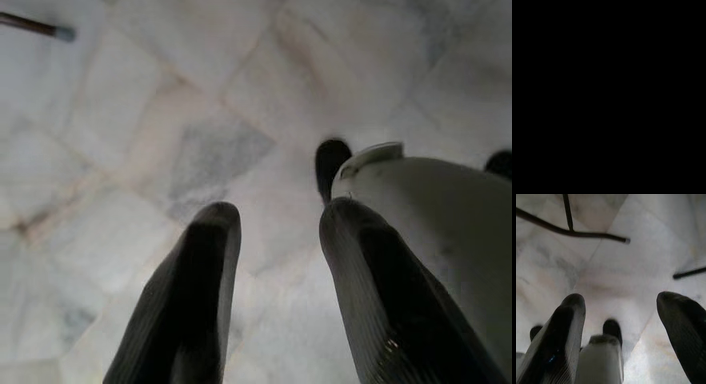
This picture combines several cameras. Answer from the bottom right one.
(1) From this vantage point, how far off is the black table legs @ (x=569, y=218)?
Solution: 21.6 inches
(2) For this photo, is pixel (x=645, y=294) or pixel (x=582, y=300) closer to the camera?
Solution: Pixel (x=582, y=300)
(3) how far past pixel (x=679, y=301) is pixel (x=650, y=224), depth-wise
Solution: 23.9 inches
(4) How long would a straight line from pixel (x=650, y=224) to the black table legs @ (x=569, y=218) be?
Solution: 13.6 inches
